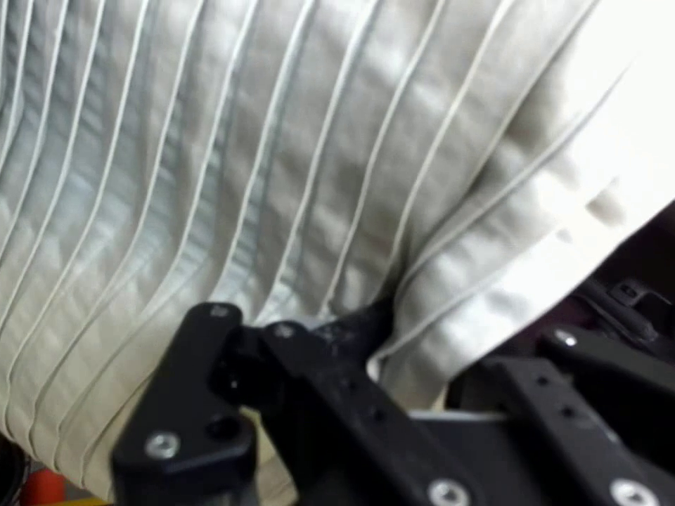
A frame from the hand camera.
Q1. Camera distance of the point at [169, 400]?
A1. The distance between the lens and the point at [169, 400] is 9.4 cm.

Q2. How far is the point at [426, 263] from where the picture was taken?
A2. In camera coordinates, the point at [426, 263] has a depth of 13.0 cm.

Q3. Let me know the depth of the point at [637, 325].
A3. The distance from the camera to the point at [637, 325] is 133.4 cm.

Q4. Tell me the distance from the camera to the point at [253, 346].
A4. Seen from the camera, the point at [253, 346] lies at a depth of 11.6 cm.

